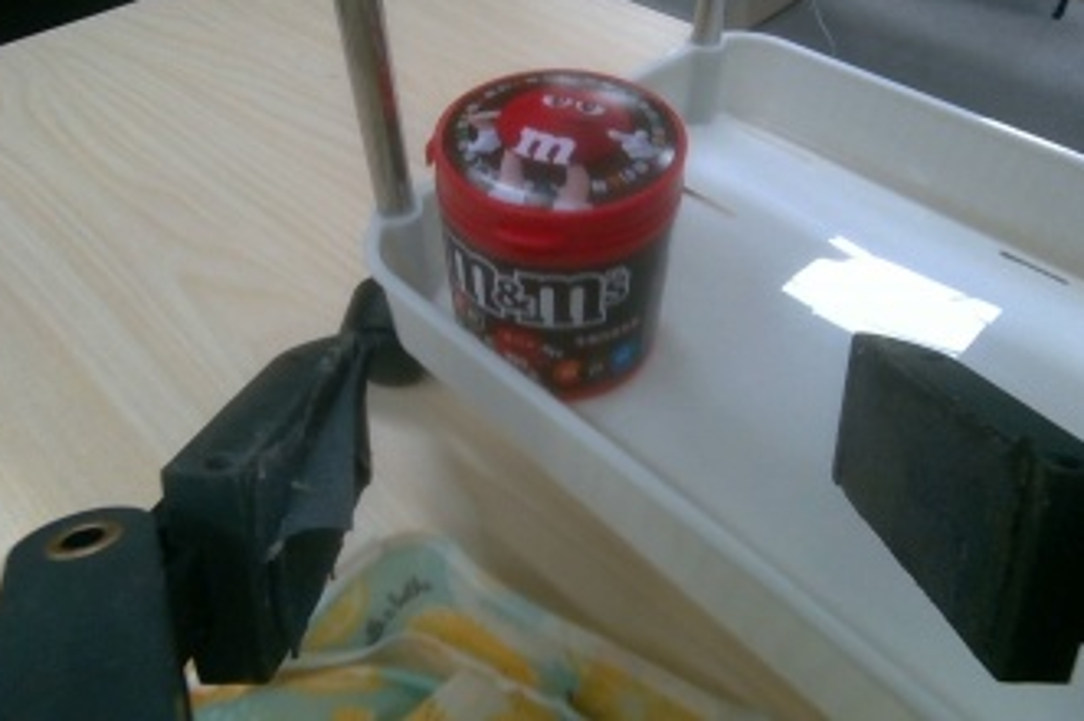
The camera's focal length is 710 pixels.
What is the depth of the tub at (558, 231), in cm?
18.6
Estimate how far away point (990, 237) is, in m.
0.284
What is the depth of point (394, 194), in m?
0.218
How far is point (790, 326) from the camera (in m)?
0.252
